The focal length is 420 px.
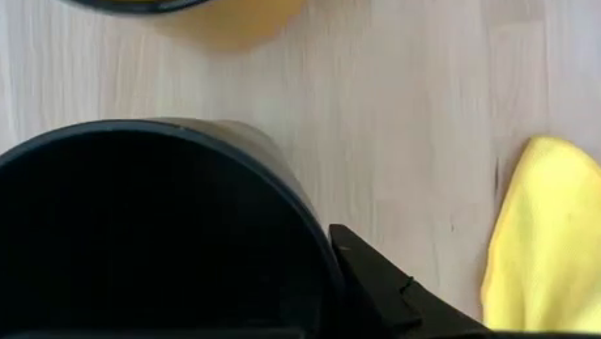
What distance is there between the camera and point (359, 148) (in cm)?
35.9

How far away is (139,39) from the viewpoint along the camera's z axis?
0.368m

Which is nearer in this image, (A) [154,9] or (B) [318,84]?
(A) [154,9]

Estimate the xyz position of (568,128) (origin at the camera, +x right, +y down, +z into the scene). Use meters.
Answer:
(0.215, -0.032, 0.345)

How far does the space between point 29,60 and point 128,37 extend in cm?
9.9

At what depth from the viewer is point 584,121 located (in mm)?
344

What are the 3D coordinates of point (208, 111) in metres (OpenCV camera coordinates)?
(-0.081, -0.050, 0.367)

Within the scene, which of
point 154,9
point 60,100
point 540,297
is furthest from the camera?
point 60,100

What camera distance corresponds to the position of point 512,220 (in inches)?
13.48

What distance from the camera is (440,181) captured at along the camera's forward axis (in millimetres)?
355

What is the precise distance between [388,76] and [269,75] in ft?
0.327

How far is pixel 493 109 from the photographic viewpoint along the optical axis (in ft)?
1.145

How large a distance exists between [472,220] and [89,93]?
352mm

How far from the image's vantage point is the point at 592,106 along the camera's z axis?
34.3 centimetres

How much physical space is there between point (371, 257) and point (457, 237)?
298 millimetres

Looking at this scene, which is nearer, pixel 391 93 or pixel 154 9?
pixel 154 9

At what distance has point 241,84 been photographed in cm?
36.4

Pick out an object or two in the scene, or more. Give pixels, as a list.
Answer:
- small black cup (110,257)
